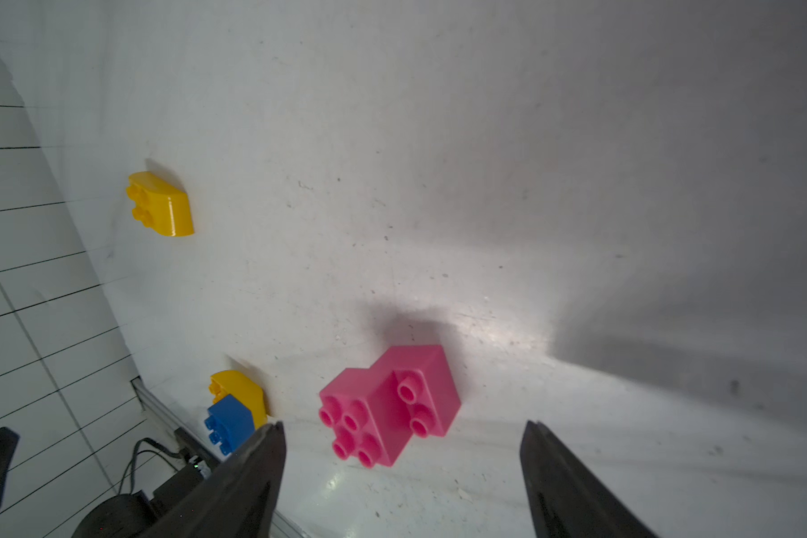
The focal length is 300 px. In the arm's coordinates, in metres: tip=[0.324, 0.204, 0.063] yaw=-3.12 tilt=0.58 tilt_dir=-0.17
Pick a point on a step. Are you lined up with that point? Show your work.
Step: pixel (389, 402)
Going straight down, the gripper lands at: (464, 356)
Gap right in the picture ≈ -0.022 m
Gap up in the picture ≈ -0.015 m
Picture right, in the arm's axes = (cos(yaw), sin(yaw)) = (cos(-3.12), sin(-3.12)) = (-1.000, -0.022)
Picture up, in the arm's axes = (-sin(yaw), cos(yaw)) = (0.022, -1.000)
Move = gap right · picture right + gap up · picture up = -0.022 · (-1.000, -0.022) + (-0.015) · (0.022, -1.000) = (0.022, 0.015) m
Target = tip + move = (0.324, 0.204) + (0.022, 0.015) = (0.346, 0.219) m
Distance to move = √(0.022² + 0.015²) = 0.027 m
Lined up (within 0.02 m)? 0.027 ≥ 0.02, so no
